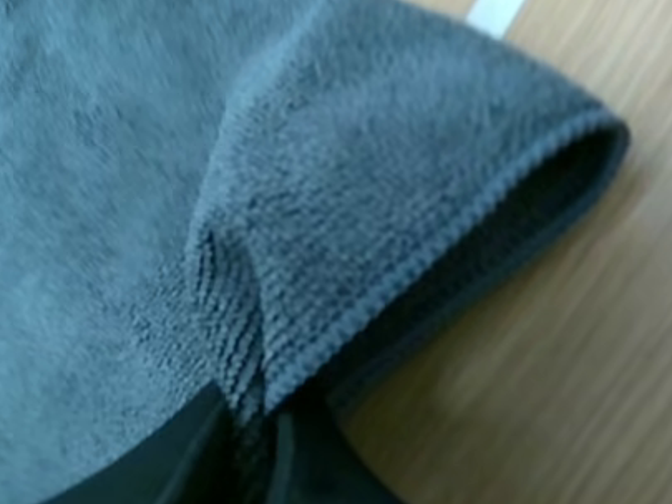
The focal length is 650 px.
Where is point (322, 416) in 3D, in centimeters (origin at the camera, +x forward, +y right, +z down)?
(10.7, -0.2, 2.7)

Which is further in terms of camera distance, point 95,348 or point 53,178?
point 53,178

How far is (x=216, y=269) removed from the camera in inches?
5.19

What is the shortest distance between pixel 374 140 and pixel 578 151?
0.039 metres

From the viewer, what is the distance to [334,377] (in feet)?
0.403

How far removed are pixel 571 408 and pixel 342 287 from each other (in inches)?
2.01

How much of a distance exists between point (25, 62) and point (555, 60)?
0.173 m

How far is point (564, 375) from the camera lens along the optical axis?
128 mm

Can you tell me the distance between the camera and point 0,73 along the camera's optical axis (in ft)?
0.731

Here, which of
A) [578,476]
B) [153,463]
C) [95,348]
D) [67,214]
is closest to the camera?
[153,463]

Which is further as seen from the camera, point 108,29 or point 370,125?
point 108,29

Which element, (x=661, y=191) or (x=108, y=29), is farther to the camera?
(x=108, y=29)

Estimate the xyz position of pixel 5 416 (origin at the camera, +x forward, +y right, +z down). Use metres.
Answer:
(0.173, -0.089, 0.044)

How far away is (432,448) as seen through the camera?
0.135 m

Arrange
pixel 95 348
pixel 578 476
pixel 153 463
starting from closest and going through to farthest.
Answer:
pixel 153 463 → pixel 578 476 → pixel 95 348

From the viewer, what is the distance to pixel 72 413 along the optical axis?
0.162 m

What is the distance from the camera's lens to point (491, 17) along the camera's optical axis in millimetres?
165

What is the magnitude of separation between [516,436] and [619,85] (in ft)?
0.263

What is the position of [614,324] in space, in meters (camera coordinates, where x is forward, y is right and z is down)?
(0.126, 0.055, 0.014)

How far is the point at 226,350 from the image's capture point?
124mm

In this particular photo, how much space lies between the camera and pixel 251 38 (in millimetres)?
165

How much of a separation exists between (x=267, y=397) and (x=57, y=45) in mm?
160
